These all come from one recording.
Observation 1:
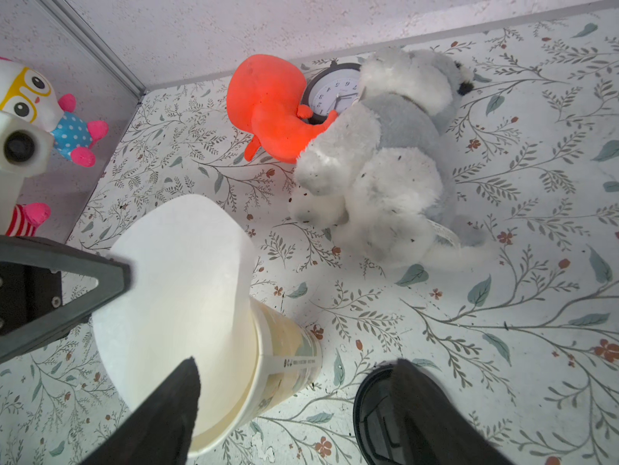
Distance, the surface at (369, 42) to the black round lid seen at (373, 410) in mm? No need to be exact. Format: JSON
{"estimate_mm": 526}
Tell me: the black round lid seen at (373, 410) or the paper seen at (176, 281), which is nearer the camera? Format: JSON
{"estimate": "paper"}
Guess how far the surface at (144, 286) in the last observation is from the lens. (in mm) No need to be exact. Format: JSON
{"estimate_mm": 148}
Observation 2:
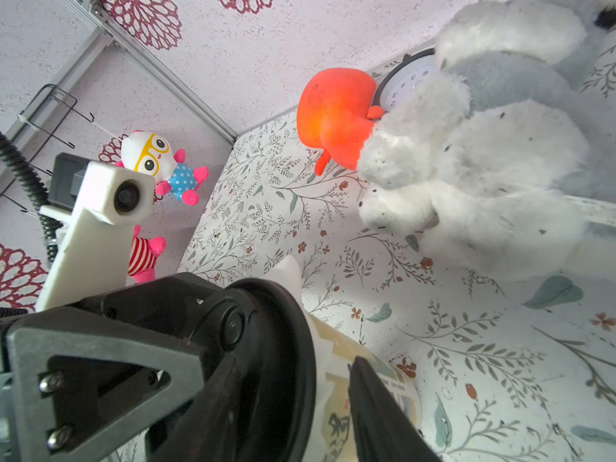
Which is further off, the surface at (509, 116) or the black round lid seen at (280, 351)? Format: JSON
{"estimate": "surface at (509, 116)"}
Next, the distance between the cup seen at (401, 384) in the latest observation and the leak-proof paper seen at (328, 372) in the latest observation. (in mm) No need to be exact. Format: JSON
{"estimate_mm": 121}
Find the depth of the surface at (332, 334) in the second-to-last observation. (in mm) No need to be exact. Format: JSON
{"estimate_mm": 293}
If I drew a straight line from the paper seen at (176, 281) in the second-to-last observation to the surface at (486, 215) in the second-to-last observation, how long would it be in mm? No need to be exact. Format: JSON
{"estimate_mm": 306}
